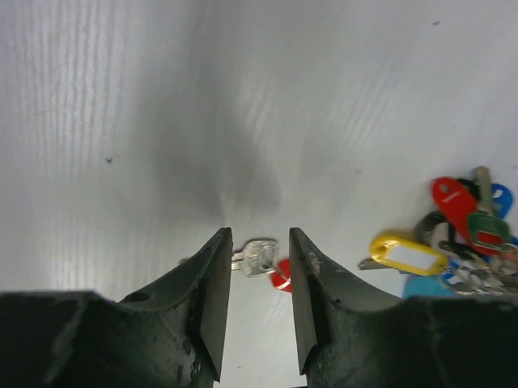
Toward which side of the picture must the green-tagged key at (488, 230) be pushed to come into line with the gripper?
left
where is the green-tagged key at (488, 230) relative to the red-tagged key at (454, 200) in camera left/right, up/down, forward/back terms? Measure in cm.
1.4 centimetres to the right, 1.7 centimetres down, 0.8 centimetres back
